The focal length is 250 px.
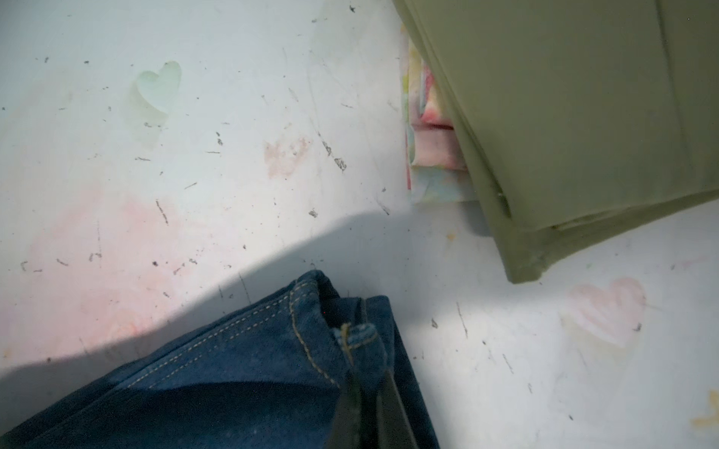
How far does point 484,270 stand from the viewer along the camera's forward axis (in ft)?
0.455

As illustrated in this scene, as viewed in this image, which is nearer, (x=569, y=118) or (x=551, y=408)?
(x=569, y=118)

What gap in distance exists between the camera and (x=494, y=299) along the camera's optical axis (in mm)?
136

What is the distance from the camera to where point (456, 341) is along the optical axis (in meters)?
0.137

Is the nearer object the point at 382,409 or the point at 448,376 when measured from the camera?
the point at 382,409

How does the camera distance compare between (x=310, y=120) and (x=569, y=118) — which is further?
(x=310, y=120)

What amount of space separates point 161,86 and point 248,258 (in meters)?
0.127

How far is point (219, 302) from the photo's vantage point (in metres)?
0.158

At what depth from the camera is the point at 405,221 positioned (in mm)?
147

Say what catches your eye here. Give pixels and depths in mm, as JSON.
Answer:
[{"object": "folded olive-khaki skirt", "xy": [566, 114], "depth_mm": 97}, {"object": "folded pastel floral skirt", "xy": [432, 154], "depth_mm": 132}]

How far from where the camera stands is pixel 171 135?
0.174m

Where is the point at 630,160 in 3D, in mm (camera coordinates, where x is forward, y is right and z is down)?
(95, 102, -22)

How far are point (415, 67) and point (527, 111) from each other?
7.3 cm

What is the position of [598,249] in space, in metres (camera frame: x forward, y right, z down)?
(0.132, 0.126, 0.012)

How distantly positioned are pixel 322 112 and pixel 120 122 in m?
0.140

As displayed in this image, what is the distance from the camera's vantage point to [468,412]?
0.133m

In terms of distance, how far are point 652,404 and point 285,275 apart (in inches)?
7.93

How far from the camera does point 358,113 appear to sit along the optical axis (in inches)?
6.20
